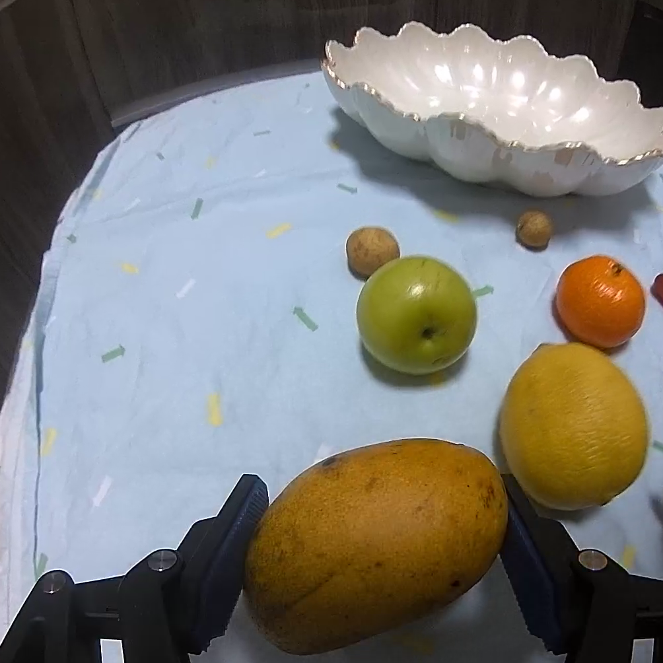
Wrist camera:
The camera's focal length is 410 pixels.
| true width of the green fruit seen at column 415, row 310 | 4.6 cm. |
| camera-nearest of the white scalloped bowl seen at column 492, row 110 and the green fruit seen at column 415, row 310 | The green fruit. |
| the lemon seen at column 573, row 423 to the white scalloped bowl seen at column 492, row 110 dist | 33.2 cm. |
